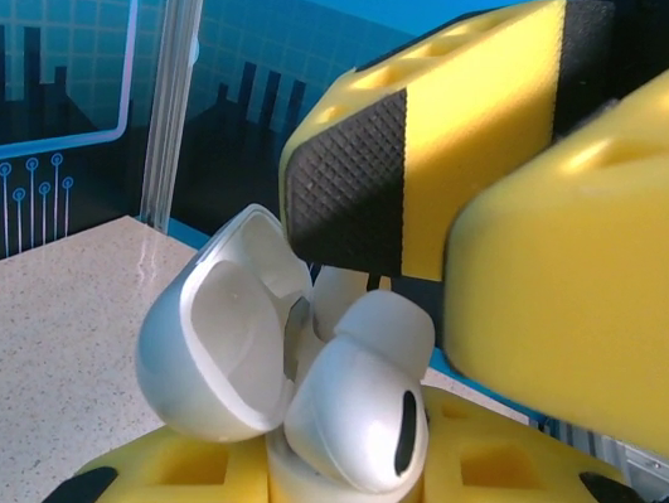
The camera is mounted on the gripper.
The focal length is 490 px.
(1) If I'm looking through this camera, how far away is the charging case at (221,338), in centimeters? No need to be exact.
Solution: approx. 6 cm
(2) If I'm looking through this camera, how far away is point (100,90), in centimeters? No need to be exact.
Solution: approx. 68 cm
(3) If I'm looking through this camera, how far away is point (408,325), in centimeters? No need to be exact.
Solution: approx. 7 cm
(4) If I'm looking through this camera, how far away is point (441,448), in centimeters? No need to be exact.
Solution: approx. 7 cm
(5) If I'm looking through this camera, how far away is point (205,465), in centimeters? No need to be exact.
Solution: approx. 7 cm
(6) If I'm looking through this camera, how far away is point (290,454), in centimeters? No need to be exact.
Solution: approx. 6 cm
